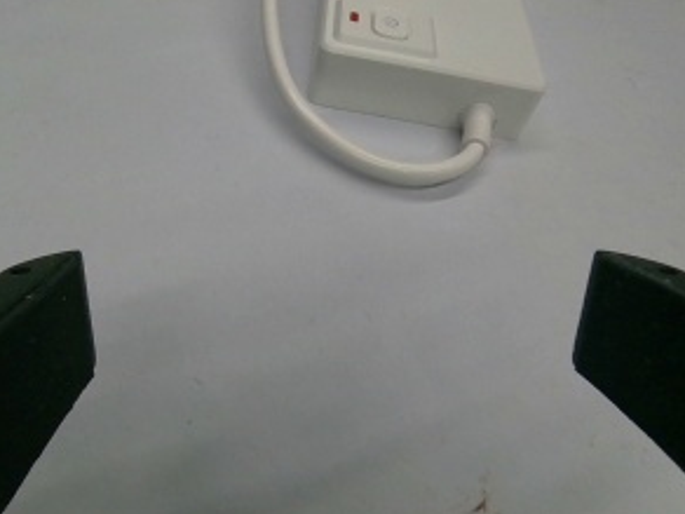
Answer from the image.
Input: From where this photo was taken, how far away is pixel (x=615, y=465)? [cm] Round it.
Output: About 14 centimeters from the camera.
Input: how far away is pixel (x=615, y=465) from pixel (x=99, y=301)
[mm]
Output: About 148 millimeters apart.
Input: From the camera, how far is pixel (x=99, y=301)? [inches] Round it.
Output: About 5 inches from the camera.
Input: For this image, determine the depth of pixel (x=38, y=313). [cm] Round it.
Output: Approximately 7 centimeters.
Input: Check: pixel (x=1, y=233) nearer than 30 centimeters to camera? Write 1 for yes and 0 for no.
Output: 1
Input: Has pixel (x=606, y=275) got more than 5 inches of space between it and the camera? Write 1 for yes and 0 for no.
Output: 0
